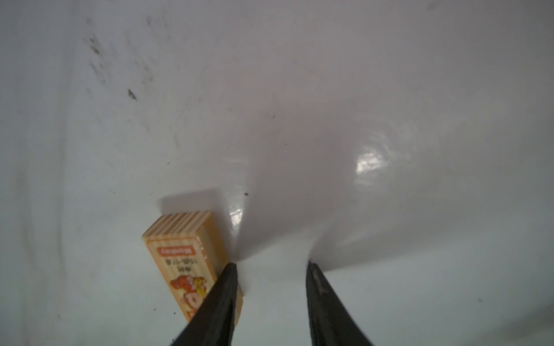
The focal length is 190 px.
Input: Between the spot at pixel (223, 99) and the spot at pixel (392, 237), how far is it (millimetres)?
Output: Roughly 89 millimetres
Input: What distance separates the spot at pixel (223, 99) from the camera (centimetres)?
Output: Roughly 7.2 centimetres
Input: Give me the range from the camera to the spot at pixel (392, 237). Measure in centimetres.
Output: Roughly 8.5 centimetres
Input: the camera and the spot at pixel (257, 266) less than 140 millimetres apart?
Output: Yes
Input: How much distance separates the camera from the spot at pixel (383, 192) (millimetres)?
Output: Roughly 77 millimetres
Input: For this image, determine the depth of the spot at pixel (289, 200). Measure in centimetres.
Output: Roughly 8.4 centimetres
